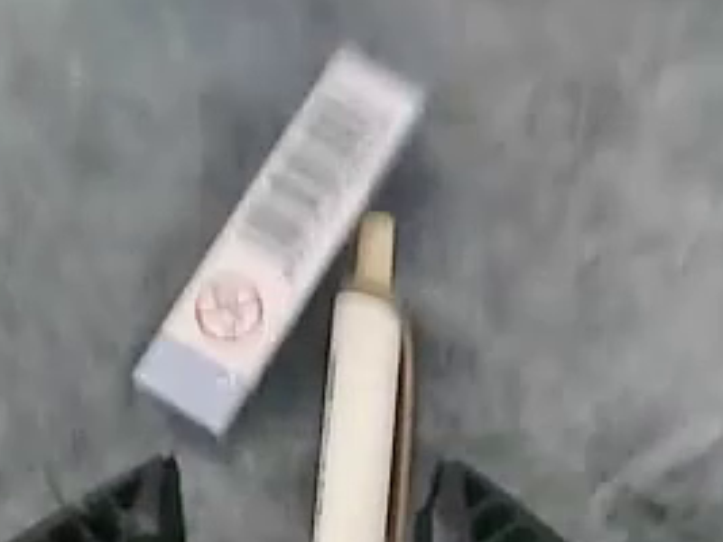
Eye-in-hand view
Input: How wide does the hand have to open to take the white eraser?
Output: Approx. 1.7 centimetres
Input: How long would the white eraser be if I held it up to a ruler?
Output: Approx. 6.1 centimetres
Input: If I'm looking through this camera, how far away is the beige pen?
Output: Approx. 17.2 centimetres
